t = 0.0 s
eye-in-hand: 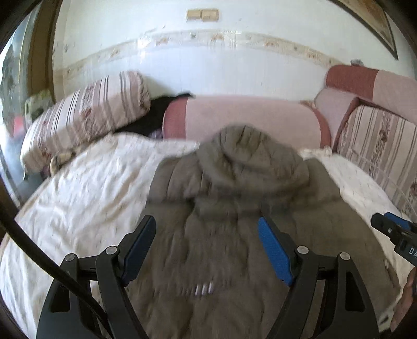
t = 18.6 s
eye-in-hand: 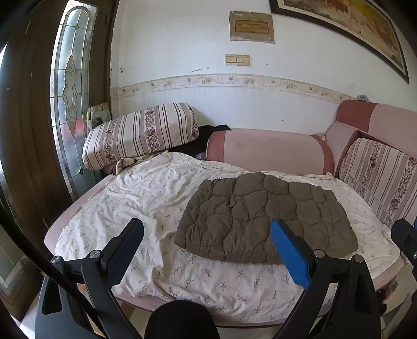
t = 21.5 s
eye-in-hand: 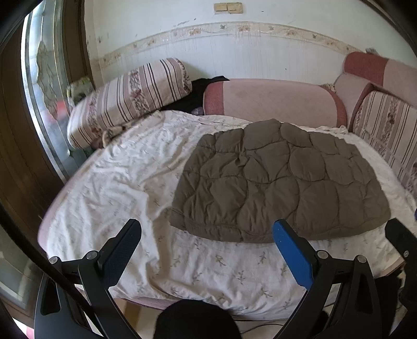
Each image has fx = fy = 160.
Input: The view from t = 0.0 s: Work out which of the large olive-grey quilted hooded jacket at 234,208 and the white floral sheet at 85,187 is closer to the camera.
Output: the large olive-grey quilted hooded jacket
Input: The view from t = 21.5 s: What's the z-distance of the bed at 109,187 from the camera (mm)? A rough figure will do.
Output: 436 millimetres
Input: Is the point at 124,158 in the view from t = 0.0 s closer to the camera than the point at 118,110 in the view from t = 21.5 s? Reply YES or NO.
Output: YES
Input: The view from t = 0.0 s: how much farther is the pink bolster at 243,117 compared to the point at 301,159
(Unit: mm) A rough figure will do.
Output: 239 millimetres
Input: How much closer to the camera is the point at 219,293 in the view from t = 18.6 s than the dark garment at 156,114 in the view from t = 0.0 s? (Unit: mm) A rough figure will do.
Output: 390 millimetres
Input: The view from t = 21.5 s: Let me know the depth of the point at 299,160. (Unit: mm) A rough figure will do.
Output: 286 millimetres
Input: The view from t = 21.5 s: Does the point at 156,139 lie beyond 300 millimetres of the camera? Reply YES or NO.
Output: YES
